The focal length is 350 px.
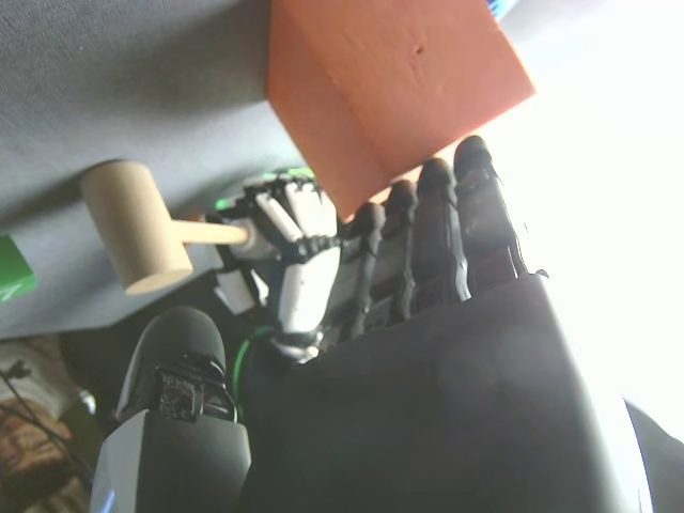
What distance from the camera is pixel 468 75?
0.589 feet

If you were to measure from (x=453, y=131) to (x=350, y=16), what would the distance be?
0.072 meters

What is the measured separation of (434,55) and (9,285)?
0.271 m

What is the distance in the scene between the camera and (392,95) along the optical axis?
0.164 m

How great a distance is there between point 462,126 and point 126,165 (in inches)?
7.72

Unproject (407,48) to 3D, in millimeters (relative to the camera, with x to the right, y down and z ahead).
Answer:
(20, -108, 170)

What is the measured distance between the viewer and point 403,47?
169 mm

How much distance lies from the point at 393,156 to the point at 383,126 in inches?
0.58

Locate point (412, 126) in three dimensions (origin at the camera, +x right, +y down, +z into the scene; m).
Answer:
(0.022, -0.069, 0.165)

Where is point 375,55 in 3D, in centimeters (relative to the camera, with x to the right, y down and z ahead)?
(0.5, -10.2, 16.4)

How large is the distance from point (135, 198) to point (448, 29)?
0.197 meters

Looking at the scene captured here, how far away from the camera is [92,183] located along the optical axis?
203 millimetres

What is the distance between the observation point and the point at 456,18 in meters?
0.180

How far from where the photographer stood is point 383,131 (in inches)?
6.33

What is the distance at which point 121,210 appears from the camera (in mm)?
202

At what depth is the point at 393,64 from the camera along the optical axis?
6.55 inches

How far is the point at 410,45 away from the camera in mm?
170
